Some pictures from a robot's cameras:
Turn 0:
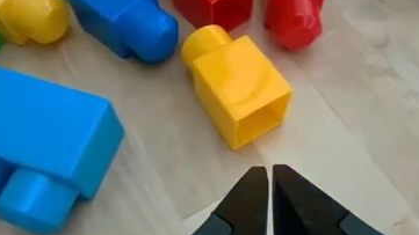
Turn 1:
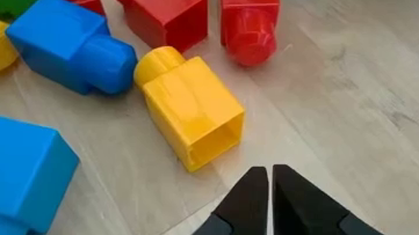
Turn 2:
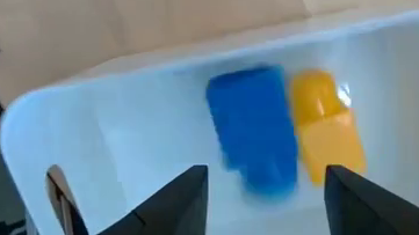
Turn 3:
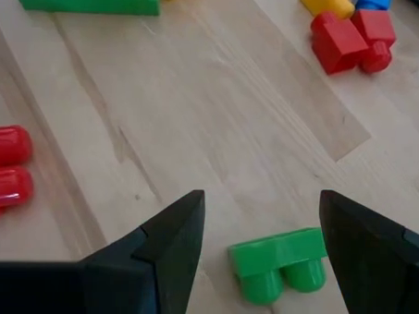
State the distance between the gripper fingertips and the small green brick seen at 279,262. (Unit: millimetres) About 99 mm
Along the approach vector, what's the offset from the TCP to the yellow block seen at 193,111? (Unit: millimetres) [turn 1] About 58 mm
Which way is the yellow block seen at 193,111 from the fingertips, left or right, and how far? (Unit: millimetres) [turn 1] Left: 28 mm
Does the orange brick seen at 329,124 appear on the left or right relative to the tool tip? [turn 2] Right
